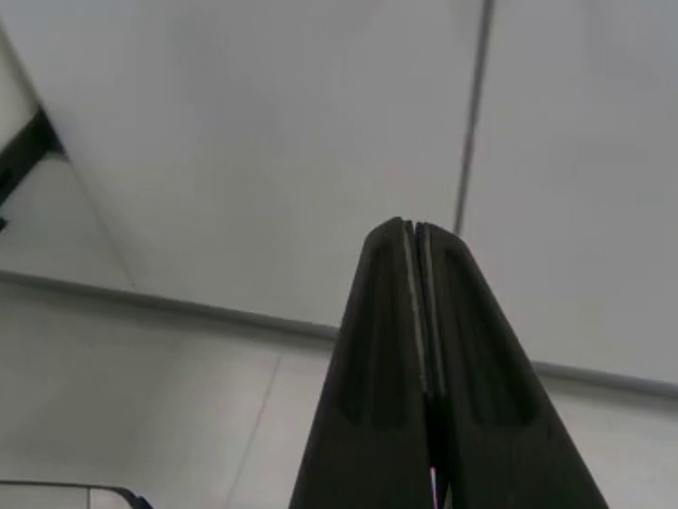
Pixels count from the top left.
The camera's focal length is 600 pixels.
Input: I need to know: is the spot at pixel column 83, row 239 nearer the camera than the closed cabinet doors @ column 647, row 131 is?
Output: No
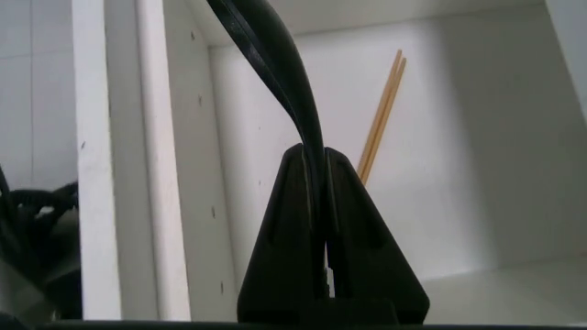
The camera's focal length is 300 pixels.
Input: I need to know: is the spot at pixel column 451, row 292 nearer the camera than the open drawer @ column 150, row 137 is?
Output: No
